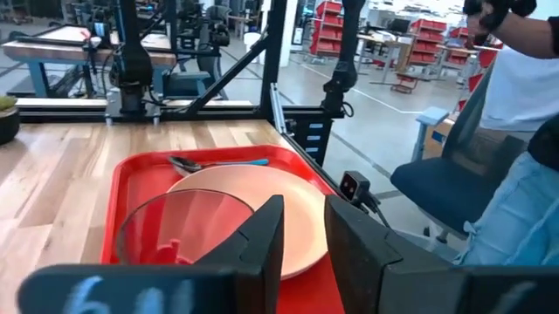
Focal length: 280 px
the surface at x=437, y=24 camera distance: 518 centimeters
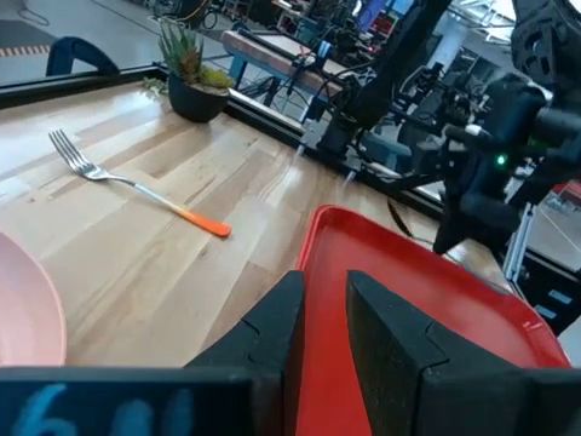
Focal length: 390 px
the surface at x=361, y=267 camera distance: 48 centimeters
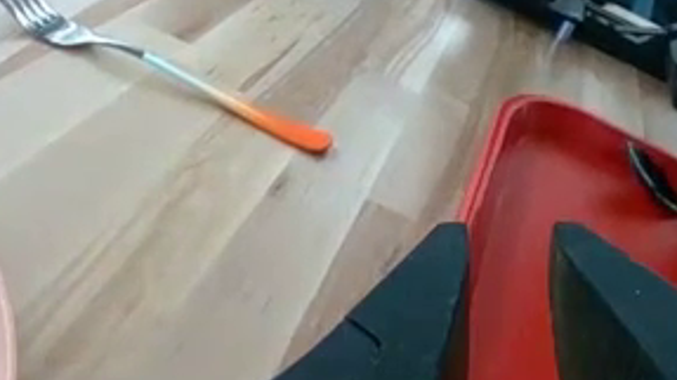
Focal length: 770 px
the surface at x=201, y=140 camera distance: 40 centimeters
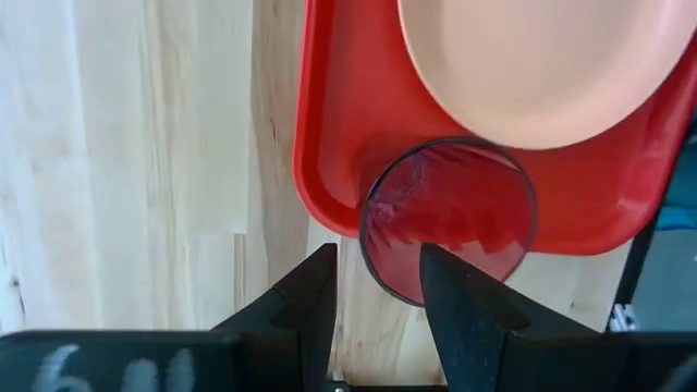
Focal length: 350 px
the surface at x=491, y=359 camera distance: 6 centimeters
